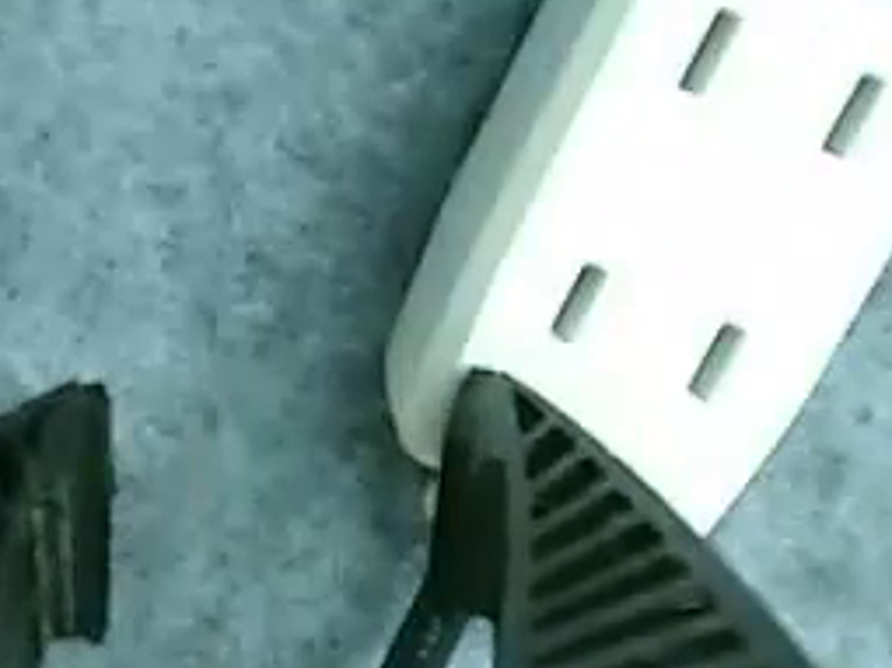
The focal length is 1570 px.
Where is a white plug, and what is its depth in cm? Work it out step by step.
Position in the image: (715, 145)
Edges: (476, 138), (850, 320)
Size in the image = sqrt((850 - 476)^2 + (320 - 138)^2) = 416 px
True size: about 3.2 cm
Distance from the camera = focal length * true size / size in the image = 1570 * 3.2 / 416 = 12.1 cm
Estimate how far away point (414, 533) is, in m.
0.146
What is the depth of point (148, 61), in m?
0.135
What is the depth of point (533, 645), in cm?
9.6
